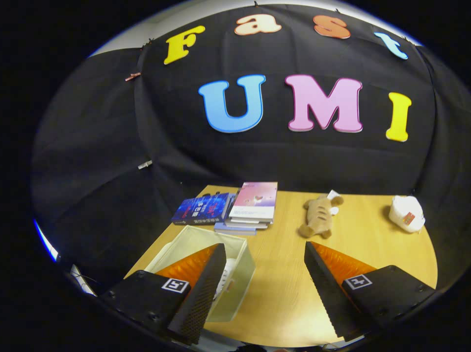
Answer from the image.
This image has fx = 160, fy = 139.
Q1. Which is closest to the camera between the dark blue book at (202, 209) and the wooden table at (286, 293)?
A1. The wooden table.

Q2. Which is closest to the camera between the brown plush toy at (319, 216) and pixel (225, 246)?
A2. Pixel (225, 246).

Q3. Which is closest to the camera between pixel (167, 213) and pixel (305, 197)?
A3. Pixel (305, 197).

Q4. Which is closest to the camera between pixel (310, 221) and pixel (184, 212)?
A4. Pixel (310, 221).

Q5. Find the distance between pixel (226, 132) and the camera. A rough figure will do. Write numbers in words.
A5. Eighty-one centimetres.

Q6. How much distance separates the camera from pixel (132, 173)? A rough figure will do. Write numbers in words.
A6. Ninety-one centimetres.

